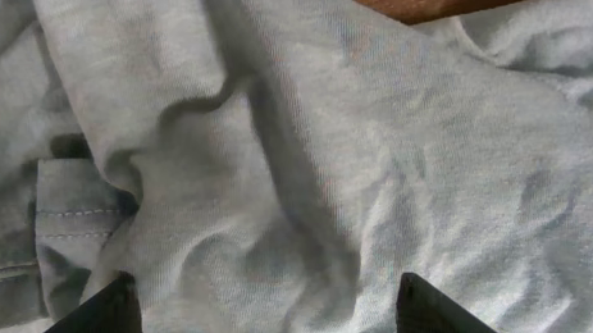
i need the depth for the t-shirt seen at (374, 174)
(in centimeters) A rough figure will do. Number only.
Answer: 11
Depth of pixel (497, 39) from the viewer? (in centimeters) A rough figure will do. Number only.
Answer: 13
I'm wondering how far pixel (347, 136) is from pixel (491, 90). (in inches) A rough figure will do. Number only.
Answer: 2
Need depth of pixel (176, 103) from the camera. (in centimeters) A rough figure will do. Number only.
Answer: 10
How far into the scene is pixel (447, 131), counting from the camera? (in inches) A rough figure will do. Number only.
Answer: 5
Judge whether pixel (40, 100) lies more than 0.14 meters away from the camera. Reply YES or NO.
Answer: NO
